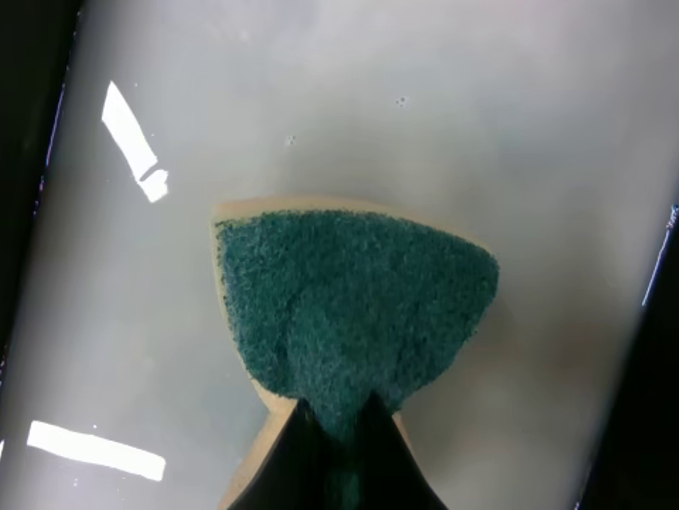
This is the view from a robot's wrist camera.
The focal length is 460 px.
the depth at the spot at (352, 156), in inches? The camera is 4.9 inches from the spot at (352, 156).
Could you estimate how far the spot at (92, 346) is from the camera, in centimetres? Approximately 12.6 centimetres.
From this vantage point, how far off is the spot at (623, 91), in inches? The camera is 5.0 inches from the spot at (623, 91).
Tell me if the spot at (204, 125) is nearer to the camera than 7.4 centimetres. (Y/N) N.
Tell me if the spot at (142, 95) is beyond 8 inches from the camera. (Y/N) N.
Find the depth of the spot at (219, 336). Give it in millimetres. 128 millimetres from the camera.
